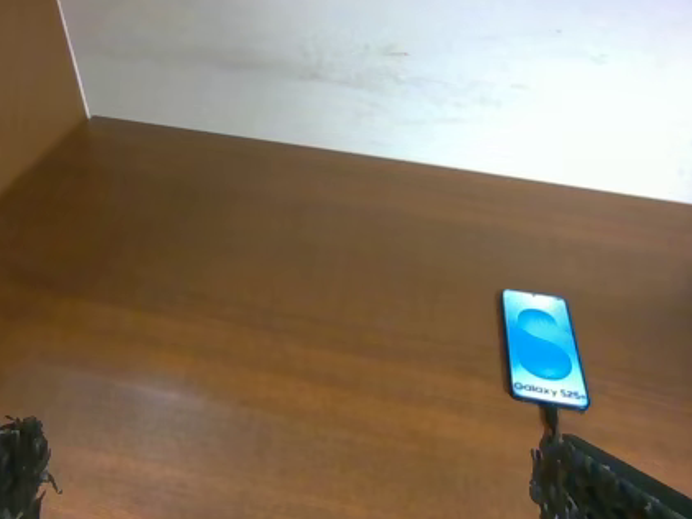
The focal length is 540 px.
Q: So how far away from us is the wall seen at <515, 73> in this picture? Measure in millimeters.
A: 776 millimeters
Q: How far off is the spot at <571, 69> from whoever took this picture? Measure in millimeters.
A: 764 millimeters
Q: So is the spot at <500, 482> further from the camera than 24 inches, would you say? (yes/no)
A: no
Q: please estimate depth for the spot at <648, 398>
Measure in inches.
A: 22.4 inches
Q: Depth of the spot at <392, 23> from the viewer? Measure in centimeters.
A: 75.8 centimeters
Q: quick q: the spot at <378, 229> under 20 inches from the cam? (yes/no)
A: no
